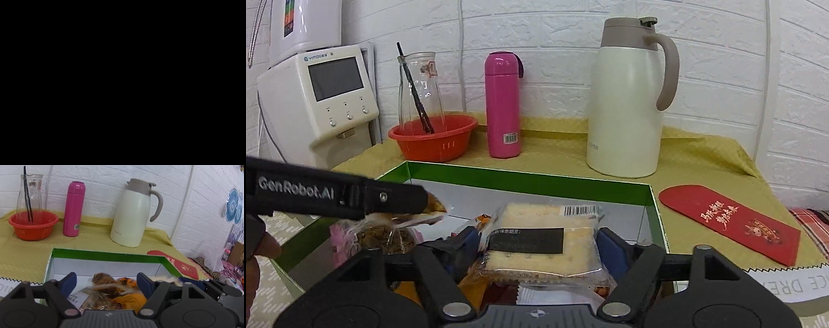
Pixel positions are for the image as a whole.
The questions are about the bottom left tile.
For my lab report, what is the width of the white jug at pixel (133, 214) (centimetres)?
15.2 cm

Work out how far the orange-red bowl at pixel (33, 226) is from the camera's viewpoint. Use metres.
It's about 0.328 m away.

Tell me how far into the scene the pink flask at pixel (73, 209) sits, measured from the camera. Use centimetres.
Close to 43.6 cm.

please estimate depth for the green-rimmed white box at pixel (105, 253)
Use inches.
The camera is 11.0 in from the green-rimmed white box at pixel (105, 253).

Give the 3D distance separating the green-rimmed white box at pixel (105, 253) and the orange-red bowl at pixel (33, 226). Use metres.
Close to 0.232 m.

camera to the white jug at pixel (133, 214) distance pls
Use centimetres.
46.5 cm or so.

